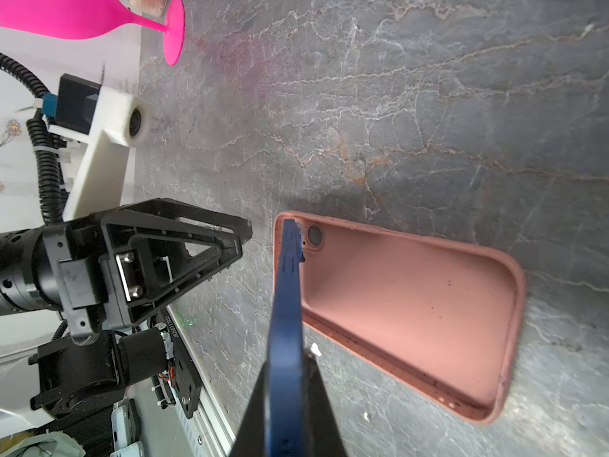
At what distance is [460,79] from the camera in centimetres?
12.9

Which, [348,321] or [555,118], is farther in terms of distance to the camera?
[348,321]

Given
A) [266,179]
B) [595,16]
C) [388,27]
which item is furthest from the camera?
[266,179]

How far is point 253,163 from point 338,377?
0.17 m

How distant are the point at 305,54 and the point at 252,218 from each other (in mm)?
132

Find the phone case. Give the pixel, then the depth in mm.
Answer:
[415,302], 152 mm

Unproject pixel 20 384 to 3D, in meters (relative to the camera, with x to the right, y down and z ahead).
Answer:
(-0.315, 0.161, 0.291)

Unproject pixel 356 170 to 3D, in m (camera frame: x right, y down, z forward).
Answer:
(0.032, -0.034, 0.172)

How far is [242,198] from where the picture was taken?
26.3cm

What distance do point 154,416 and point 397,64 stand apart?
2.164ft

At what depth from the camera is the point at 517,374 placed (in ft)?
0.41

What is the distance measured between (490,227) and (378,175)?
59 mm

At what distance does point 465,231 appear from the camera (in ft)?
0.44

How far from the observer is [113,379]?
337 millimetres

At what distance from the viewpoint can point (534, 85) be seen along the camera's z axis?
4.42 inches

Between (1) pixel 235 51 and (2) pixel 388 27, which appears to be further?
(1) pixel 235 51

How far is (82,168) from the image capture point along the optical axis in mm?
165

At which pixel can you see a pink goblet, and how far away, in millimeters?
(65,11), 257 millimeters

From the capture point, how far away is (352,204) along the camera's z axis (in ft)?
0.58
